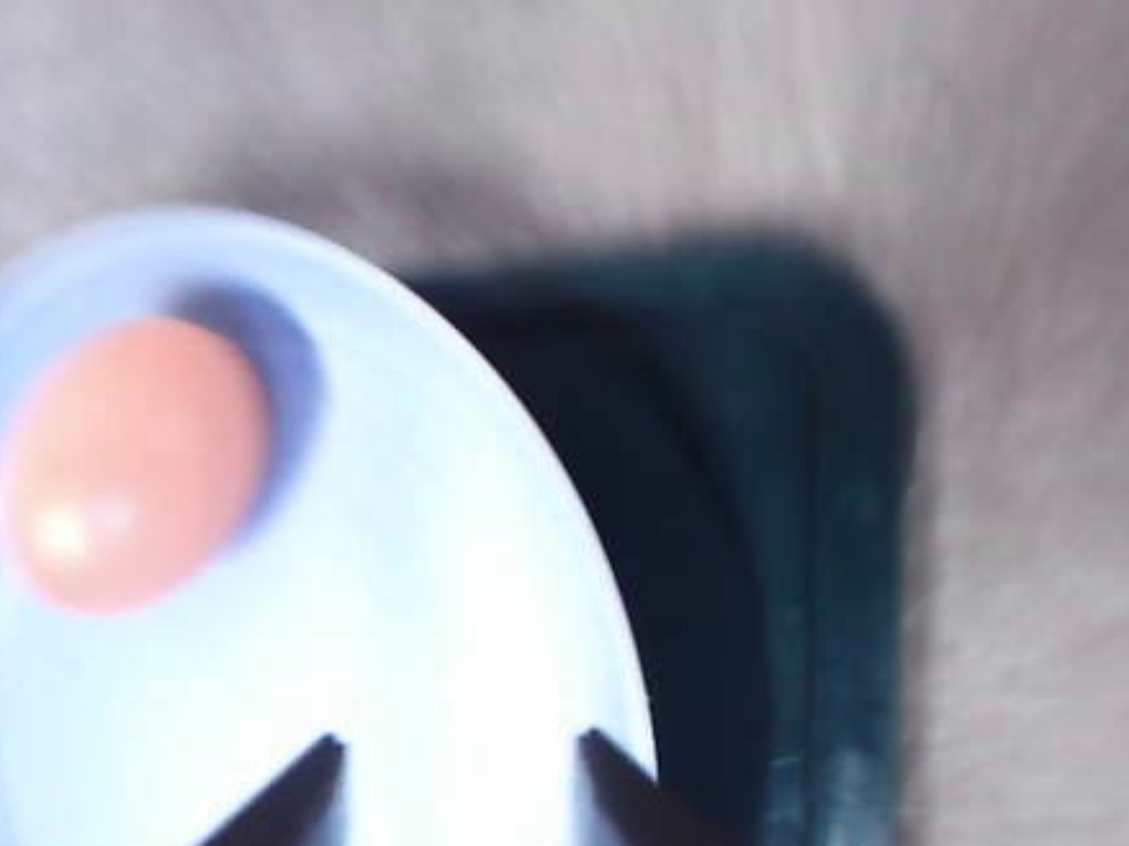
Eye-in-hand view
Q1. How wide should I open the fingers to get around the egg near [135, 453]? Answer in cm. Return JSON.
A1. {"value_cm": 5.7}

